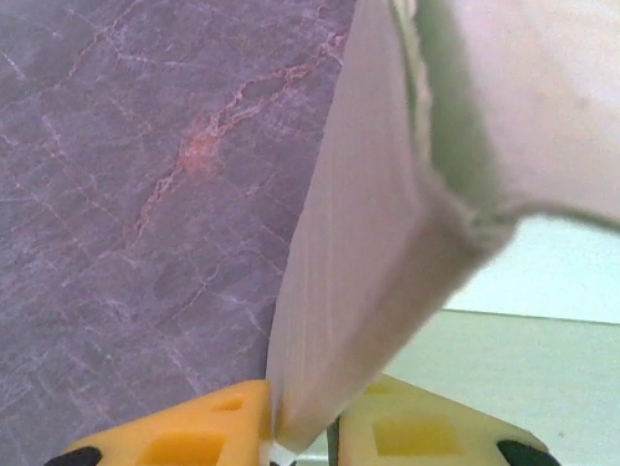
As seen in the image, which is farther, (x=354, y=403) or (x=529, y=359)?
(x=529, y=359)

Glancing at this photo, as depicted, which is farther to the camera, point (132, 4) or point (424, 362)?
point (132, 4)

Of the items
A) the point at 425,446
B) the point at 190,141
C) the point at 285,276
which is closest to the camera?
the point at 425,446

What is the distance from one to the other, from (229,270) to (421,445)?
7.2cm

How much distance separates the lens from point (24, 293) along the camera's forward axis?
120 millimetres

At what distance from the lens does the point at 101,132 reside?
0.142m

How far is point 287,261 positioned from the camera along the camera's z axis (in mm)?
135

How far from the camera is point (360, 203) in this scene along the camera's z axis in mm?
59

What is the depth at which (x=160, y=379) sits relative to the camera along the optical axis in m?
0.117

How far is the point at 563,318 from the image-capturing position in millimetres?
139

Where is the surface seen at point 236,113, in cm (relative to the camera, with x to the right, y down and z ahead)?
(-2.3, -3.8, 15.3)

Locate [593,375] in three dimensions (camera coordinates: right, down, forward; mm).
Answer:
(75, 38, 133)

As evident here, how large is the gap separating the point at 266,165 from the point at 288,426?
0.273 feet

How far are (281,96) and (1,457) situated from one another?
0.122 m

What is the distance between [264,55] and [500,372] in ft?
0.401

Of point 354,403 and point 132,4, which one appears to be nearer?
point 354,403

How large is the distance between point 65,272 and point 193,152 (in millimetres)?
49

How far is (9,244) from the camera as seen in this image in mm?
124

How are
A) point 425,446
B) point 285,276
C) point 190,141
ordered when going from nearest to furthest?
1. point 425,446
2. point 285,276
3. point 190,141

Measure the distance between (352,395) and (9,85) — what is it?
0.463ft

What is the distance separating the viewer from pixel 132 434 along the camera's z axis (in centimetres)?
6.9

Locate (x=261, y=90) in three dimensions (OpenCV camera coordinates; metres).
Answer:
(-0.016, -0.047, 0.159)

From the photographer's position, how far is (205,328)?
12.4 cm
